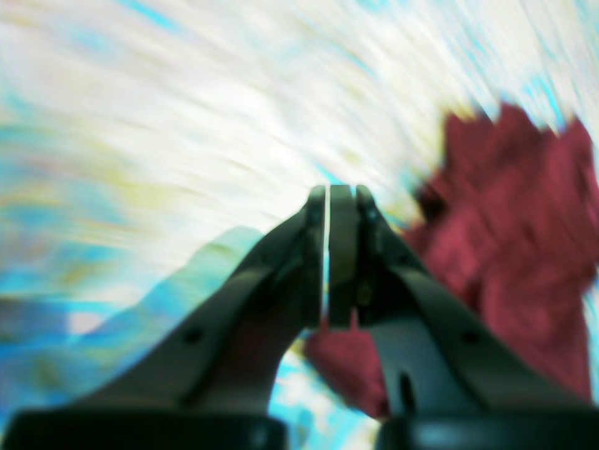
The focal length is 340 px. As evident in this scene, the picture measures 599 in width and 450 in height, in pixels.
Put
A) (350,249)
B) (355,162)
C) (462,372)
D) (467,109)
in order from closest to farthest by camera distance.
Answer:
1. (462,372)
2. (350,249)
3. (355,162)
4. (467,109)

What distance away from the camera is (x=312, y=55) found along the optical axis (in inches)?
7.75

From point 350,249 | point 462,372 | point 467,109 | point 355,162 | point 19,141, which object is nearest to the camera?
point 462,372

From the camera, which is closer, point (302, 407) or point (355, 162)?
point (302, 407)

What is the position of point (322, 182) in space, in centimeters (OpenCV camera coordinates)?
(1.4, -2.4, 18.8)

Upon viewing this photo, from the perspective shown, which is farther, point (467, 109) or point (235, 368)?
point (467, 109)

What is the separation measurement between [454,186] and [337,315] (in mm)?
184

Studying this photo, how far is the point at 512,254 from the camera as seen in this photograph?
26.0 centimetres

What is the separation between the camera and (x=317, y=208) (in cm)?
10.2

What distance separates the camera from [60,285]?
0.418 feet

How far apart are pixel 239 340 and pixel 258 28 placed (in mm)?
169

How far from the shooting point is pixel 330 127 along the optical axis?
19.6 centimetres

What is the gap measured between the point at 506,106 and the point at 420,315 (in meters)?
0.31

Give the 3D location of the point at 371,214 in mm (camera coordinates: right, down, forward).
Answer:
(21, -3, 97)

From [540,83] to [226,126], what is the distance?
37.1cm

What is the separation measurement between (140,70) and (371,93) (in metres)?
0.13

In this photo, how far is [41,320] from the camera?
12.4 cm

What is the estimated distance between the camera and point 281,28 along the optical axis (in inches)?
7.43

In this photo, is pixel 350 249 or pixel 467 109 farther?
pixel 467 109

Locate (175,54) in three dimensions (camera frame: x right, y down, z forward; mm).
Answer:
(-54, -76, 159)

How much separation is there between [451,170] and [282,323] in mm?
205

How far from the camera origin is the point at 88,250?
5.23 inches

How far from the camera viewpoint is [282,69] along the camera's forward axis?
0.18m
